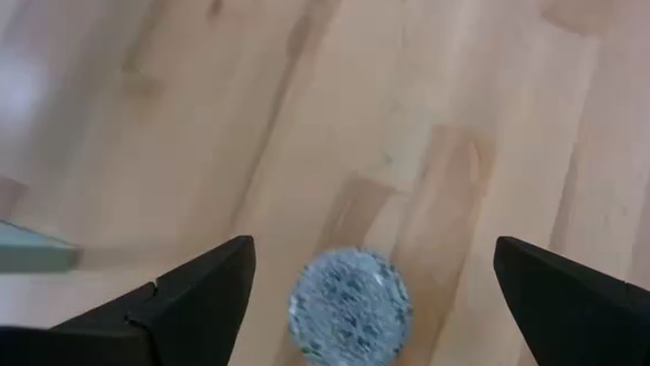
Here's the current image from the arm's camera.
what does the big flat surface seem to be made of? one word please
wood

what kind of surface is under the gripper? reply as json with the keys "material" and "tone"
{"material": "wood", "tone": "light"}

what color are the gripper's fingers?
black

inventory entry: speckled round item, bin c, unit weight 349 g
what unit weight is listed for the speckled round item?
349 g

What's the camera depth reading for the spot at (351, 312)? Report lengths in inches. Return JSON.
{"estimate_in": 7.1}

